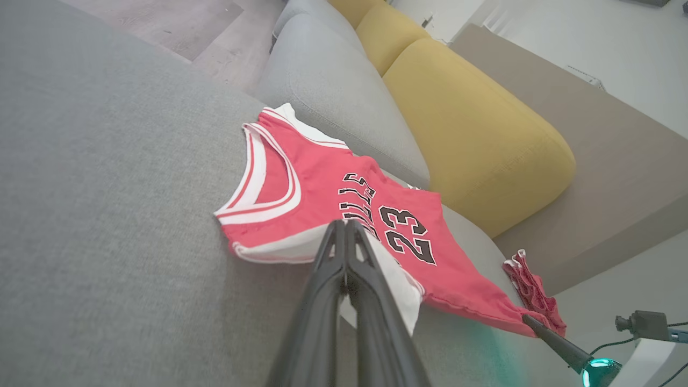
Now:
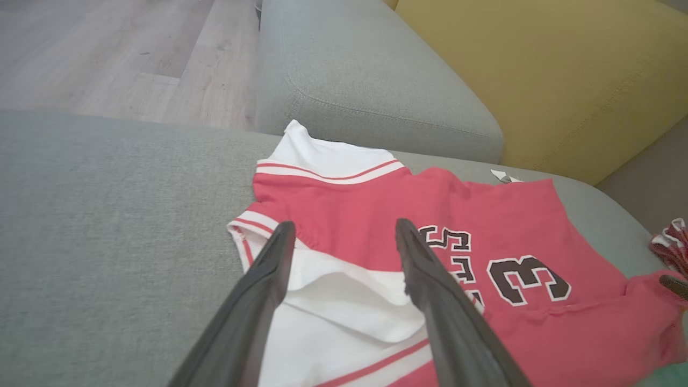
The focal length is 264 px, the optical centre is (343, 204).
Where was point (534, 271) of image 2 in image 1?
[406, 217]
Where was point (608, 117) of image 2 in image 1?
[498, 183]
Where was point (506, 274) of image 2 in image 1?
[389, 214]
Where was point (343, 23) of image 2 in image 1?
[339, 67]
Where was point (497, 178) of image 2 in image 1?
[409, 187]
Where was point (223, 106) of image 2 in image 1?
hidden
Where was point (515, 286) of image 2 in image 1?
[391, 220]
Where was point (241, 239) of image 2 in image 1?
[248, 134]
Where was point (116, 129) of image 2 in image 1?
[181, 60]
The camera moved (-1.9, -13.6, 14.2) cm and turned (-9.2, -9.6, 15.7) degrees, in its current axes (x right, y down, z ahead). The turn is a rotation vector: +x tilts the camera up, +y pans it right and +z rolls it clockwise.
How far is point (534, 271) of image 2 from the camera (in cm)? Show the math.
Match in image 1: (406, 217)
Lens distortion: small
With the camera's turn undone = (406, 217) rotated by (9.2, 9.6, -15.7) degrees = (451, 149)
Shift in y = 149 - 271 = -122 px
Pixels from centre = 149 - 204 = -55 px
Depth = (focal length * move down - pixels from centre * move ahead) / shift = (264 * (-13.6) - (-55) * 14.2) / (-122) = (-3590.4 - (-781)) / (-122) = -2809.4 / (-122) = 23.0 cm
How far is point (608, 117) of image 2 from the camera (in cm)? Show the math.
Match in image 1: (498, 183)
Lens distortion: too large to triangulate
Depth by eye ~ 52.0 cm
